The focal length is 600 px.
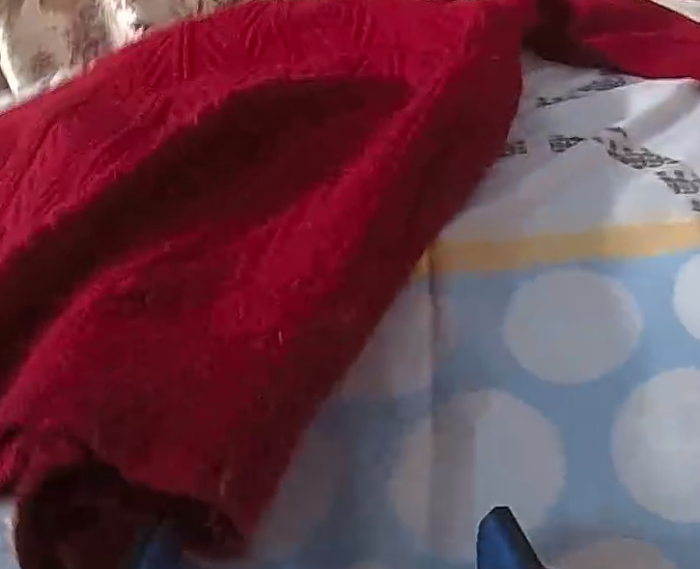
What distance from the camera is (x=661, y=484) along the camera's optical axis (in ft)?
0.42

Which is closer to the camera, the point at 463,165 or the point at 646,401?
the point at 646,401

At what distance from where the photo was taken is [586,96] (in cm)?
30.8

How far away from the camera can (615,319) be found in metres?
0.17

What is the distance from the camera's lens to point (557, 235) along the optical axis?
213 mm

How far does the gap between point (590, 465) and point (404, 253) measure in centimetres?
9.1

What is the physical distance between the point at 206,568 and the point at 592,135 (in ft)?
0.82

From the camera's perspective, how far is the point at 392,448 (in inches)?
5.97

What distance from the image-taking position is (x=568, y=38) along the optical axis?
34.4 centimetres

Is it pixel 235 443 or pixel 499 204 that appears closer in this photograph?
pixel 235 443

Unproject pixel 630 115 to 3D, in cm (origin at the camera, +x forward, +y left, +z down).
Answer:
(28.2, -14.7, -9.3)

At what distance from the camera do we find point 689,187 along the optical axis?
0.23 m

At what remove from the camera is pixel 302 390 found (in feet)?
0.47

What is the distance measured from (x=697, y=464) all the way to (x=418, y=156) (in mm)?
138

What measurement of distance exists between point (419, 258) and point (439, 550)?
0.350ft

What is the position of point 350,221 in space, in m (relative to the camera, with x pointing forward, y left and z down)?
(0.181, 0.000, -0.019)

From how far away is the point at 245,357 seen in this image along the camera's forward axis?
0.460 ft

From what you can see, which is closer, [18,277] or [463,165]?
[18,277]

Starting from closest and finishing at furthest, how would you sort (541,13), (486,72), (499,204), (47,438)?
(47,438) → (499,204) → (486,72) → (541,13)

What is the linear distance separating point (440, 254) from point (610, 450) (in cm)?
9.7

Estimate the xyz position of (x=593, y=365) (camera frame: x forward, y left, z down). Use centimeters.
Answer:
(16.2, -7.1, 2.2)

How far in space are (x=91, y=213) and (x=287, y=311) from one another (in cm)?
10.4

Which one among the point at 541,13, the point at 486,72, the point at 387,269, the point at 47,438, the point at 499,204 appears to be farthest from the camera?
the point at 541,13
